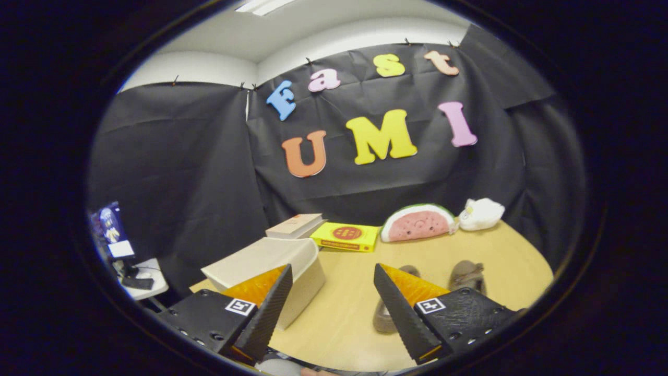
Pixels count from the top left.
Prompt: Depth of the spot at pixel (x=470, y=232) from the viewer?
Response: 49.9 cm.

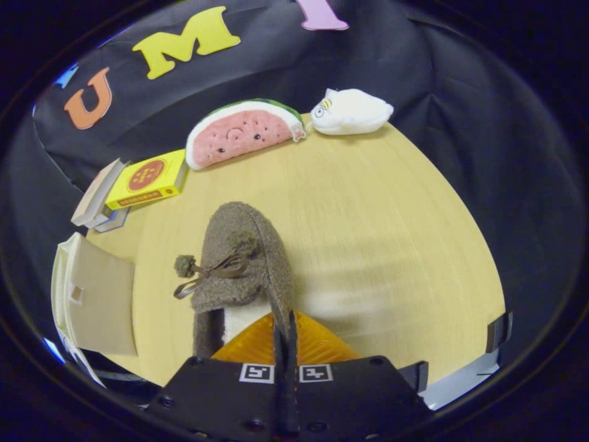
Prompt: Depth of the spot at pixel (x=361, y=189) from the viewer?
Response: 33.1 cm.

